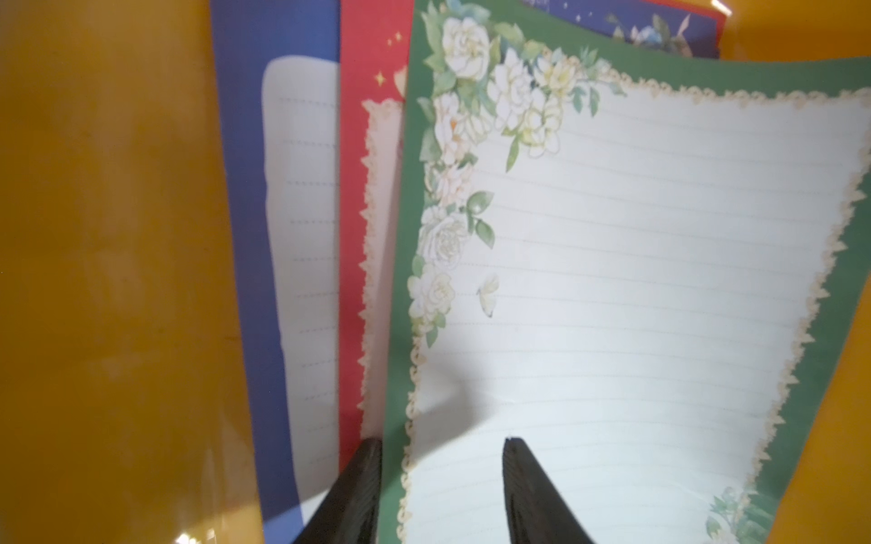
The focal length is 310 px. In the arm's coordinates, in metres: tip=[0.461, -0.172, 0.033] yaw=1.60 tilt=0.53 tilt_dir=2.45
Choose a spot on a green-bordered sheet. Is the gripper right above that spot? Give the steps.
Green-bordered sheet: pixel (635, 283)
Going straight down, the gripper lands at: (435, 443)
Error right in the picture ≈ 0.069 m
Error up in the picture ≈ 0.047 m
Picture right, in the arm's axes = (cos(yaw), sin(yaw)) = (cos(1.60), sin(1.60)) = (-0.029, 1.000)
Picture up, in the arm's axes = (-sin(yaw), cos(yaw)) = (-1.000, -0.029)
Move = error right * picture right + error up * picture up = 0.069 * (-0.029, 1.000) + 0.047 * (-1.000, -0.029) = (-0.049, 0.068) m
Goal = tip + move = (0.461, -0.172) + (-0.049, 0.068) = (0.412, -0.104) m
Length of the move = sqrt((-0.049)^2 + 0.068^2) = 0.084 m
Lined up (within 0.02 m)? 0.084 >= 0.02, so no
